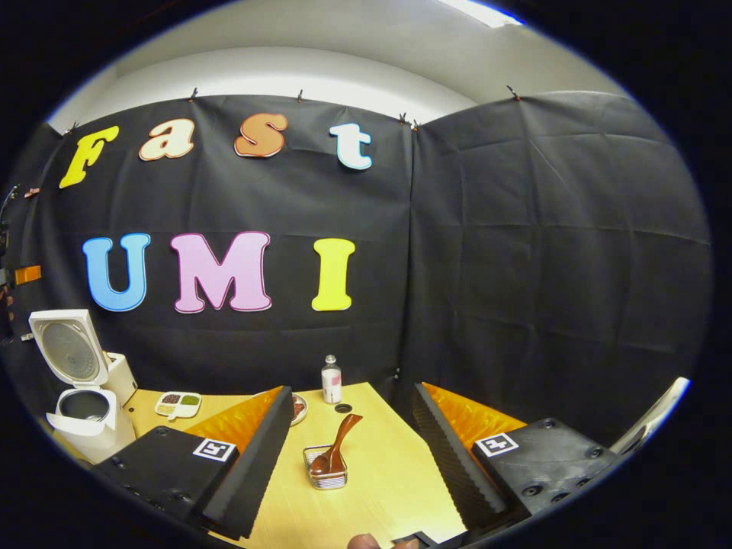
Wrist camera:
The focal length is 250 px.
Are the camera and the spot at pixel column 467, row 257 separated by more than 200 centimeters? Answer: nope
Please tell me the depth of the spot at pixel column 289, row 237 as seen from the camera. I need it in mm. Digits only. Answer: 843
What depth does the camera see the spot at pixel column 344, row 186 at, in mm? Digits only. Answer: 939
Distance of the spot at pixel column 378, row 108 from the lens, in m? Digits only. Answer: 1.077
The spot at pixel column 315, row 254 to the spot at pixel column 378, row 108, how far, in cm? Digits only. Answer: 103.3
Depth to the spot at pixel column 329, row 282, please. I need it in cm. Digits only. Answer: 91.5
